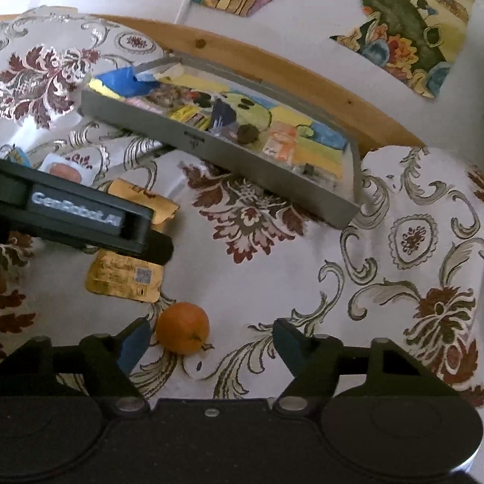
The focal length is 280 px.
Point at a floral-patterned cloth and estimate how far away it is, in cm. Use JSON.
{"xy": [406, 274], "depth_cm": 21.6}
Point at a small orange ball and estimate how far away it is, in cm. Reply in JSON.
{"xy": [182, 326], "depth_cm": 17.7}
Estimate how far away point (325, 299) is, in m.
0.234
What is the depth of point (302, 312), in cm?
22.8
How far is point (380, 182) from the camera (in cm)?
30.2
